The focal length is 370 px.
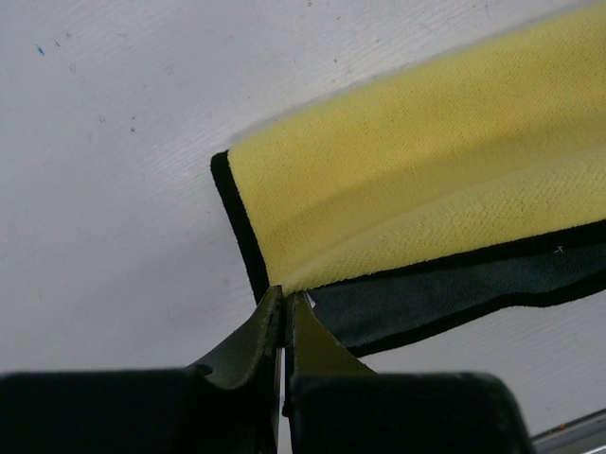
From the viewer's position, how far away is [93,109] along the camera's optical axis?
0.205 meters

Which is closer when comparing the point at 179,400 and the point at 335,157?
the point at 179,400

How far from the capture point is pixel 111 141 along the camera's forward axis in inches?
8.23

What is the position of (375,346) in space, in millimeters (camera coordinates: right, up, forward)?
(41, -72, 227)

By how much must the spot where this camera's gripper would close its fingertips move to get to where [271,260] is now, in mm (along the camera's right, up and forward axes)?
(-12, 8, 53)

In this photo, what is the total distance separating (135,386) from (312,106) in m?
0.187

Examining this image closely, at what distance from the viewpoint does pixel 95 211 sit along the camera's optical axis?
21.9cm

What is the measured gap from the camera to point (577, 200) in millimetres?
151

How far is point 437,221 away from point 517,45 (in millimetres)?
102

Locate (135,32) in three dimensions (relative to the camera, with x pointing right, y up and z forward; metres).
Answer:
(-0.093, 0.106, 0.195)

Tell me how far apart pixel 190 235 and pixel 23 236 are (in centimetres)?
10.6

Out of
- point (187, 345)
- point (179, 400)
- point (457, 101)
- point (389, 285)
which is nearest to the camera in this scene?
point (179, 400)

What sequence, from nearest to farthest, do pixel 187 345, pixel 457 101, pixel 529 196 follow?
pixel 529 196
pixel 457 101
pixel 187 345

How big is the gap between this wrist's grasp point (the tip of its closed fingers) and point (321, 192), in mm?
66

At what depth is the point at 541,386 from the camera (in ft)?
0.760

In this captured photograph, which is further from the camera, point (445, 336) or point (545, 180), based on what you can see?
point (445, 336)

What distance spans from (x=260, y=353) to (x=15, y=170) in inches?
8.64

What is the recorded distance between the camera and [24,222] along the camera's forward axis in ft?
0.730

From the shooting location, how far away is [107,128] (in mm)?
207

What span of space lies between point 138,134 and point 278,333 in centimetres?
16.2

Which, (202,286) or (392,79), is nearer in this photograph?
(392,79)

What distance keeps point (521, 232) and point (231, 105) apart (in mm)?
156

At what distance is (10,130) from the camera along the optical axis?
21.0 centimetres

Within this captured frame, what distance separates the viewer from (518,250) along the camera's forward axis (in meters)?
0.197

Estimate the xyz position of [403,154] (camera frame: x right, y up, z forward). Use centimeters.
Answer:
(4.8, 3.9, 18.8)

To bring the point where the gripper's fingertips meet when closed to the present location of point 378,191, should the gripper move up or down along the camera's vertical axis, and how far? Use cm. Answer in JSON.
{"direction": "up", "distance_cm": 4.4}

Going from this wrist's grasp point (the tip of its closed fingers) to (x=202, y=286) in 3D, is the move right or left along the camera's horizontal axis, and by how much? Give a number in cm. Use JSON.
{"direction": "left", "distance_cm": 5.8}
